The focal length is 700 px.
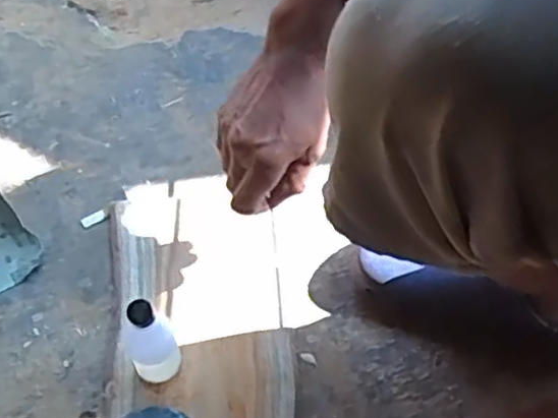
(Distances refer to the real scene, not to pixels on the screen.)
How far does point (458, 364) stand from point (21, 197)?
18.57 inches

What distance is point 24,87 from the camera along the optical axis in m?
0.828

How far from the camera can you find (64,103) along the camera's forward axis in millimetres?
809

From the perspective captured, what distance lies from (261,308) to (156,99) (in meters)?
0.298

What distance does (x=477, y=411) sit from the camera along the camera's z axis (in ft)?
2.009

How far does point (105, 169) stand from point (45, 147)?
7.7 centimetres

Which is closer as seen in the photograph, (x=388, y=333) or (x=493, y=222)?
(x=493, y=222)

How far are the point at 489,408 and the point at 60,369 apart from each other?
38.9 centimetres

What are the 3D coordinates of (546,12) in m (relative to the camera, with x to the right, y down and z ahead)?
(0.083, -0.061, 0.226)

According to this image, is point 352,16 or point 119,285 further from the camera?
point 119,285

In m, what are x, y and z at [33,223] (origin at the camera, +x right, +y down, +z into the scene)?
(-0.250, 0.015, 0.715)

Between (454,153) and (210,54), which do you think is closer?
(454,153)

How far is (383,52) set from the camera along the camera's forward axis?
257 mm

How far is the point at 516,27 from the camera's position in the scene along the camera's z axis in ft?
0.744

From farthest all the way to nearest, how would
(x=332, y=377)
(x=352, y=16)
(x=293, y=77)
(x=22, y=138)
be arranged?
(x=22, y=138), (x=332, y=377), (x=293, y=77), (x=352, y=16)

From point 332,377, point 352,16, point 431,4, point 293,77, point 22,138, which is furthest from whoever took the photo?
point 22,138

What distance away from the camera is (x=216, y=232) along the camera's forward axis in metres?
0.704

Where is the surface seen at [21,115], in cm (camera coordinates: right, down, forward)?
(-29.1, -10.5, 80.6)

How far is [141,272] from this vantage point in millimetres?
682

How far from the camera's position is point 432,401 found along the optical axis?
61.7 centimetres

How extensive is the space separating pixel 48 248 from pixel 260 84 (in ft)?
0.989

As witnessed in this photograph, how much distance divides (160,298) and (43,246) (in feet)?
0.449

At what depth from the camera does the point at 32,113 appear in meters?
0.808
